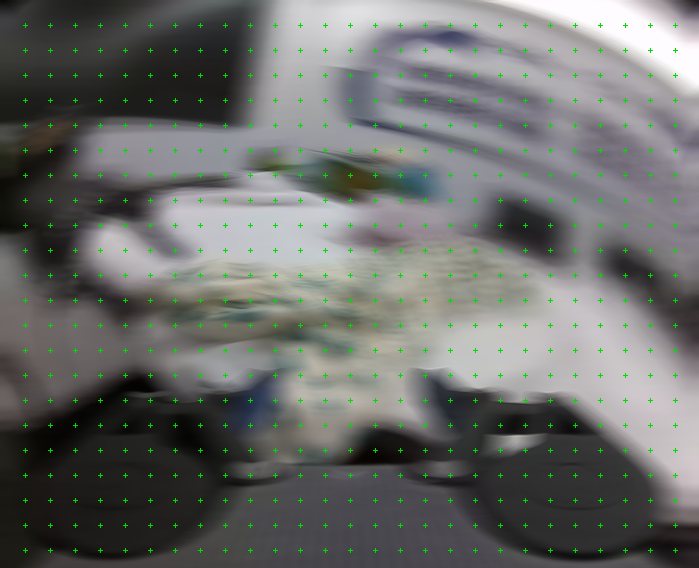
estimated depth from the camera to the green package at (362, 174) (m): 0.89
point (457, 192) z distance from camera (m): 2.61
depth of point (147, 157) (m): 1.80
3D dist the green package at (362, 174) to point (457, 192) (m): 2.02
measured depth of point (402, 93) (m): 2.46
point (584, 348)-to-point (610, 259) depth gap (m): 0.92
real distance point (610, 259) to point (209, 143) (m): 2.87
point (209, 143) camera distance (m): 2.26
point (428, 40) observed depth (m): 2.18
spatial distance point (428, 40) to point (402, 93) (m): 0.61
